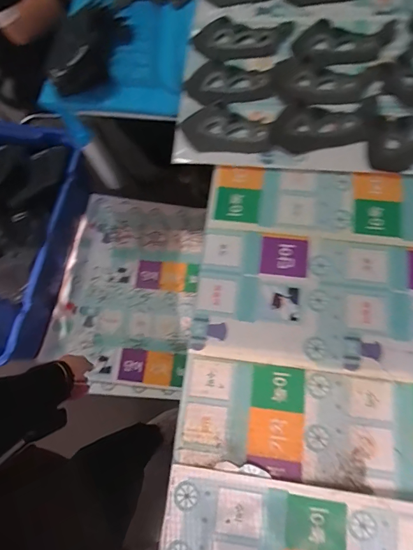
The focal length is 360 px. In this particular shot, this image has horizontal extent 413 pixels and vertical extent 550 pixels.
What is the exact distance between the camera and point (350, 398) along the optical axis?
0.59 meters

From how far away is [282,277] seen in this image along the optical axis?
2.163 feet

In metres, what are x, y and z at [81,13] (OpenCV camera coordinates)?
(-0.297, -0.624, 0.869)

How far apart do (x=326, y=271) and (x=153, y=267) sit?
56.9 centimetres

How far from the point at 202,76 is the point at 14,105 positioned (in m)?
0.96

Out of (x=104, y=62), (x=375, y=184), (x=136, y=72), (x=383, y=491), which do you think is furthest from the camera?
(x=136, y=72)

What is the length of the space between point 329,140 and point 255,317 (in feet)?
1.28

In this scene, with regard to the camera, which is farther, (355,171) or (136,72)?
(136,72)

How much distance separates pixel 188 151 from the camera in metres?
0.74

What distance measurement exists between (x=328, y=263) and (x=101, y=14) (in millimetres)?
785

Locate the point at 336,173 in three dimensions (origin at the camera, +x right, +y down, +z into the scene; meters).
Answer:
(0.252, -0.197, 0.707)

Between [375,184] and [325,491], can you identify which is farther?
[375,184]

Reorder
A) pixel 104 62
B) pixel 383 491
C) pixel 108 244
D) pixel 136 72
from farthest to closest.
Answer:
pixel 108 244, pixel 136 72, pixel 104 62, pixel 383 491

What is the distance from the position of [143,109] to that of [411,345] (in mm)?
715

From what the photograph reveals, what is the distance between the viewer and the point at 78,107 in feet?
2.72

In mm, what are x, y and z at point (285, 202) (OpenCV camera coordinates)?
(153, -139, 701)

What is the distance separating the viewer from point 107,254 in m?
1.12

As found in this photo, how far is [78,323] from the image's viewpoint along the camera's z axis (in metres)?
1.05

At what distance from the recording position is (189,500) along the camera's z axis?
0.56 meters

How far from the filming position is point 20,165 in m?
1.06

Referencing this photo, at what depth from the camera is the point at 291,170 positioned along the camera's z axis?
720 mm

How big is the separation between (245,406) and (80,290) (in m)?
0.68

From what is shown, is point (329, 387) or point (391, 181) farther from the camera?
point (391, 181)
